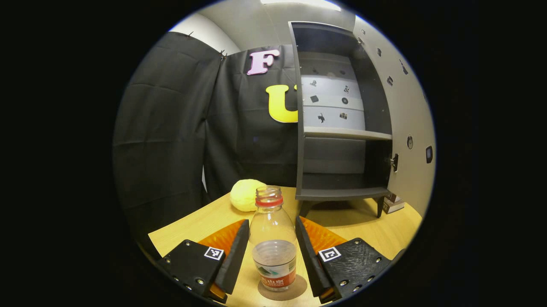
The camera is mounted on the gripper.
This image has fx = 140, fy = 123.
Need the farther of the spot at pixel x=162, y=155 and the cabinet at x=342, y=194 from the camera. The spot at pixel x=162, y=155 is further.
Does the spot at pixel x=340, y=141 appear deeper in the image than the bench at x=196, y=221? Yep.
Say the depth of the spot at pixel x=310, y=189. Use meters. That's 0.40 m.
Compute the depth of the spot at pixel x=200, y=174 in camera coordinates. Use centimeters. Roughly 98 cm.
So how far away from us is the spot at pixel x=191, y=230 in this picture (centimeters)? Close to 31 cm.
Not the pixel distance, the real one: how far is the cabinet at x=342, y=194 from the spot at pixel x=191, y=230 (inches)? It's about 19 in.
